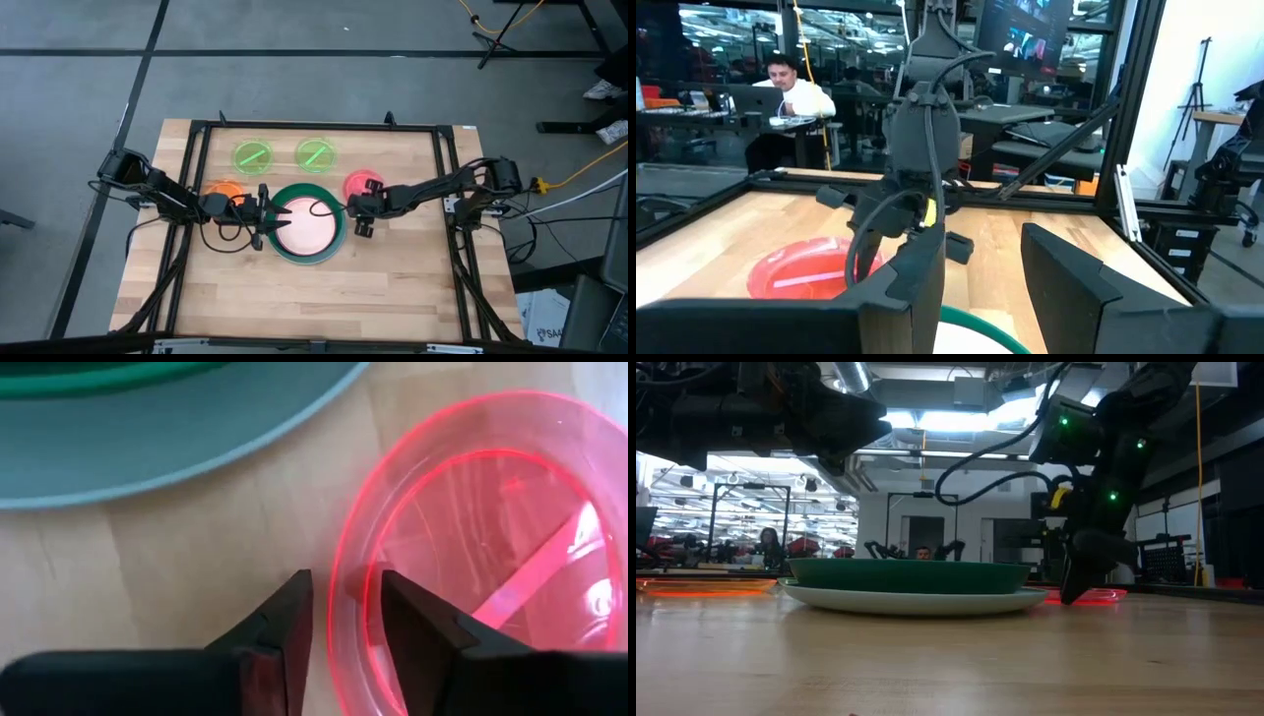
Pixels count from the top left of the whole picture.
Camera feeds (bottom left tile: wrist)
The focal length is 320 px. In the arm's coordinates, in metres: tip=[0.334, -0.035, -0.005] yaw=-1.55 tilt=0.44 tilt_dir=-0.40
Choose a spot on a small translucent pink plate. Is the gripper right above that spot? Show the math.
Small translucent pink plate: pixel (491, 549)
Spot straight below the gripper: (339, 590)
Gap right in the picture ≈ 0.064 m
Gap up in the picture ≈ 0.016 m
Picture right, in the arm's axes = (cos(yaw), sin(yaw)) = (cos(-1.55), sin(-1.55)) = (0.021, -1.000)
Picture up, in the arm's axes = (-sin(yaw), cos(yaw)) = (1.000, 0.021)
Move = gap right * picture right + gap up * picture up = 0.064 * (0.021, -1.000) + 0.016 * (1.000, 0.021) = (0.017, -0.064) m
Target = tip + move = (0.334, -0.035) + (0.017, -0.064) = (0.351, -0.099) m
Distance to move = sqrt(0.017^2 + (-0.064)^2) = 0.066 m
Lined up (within 0.02 m)? 0.066 >= 0.02, so no
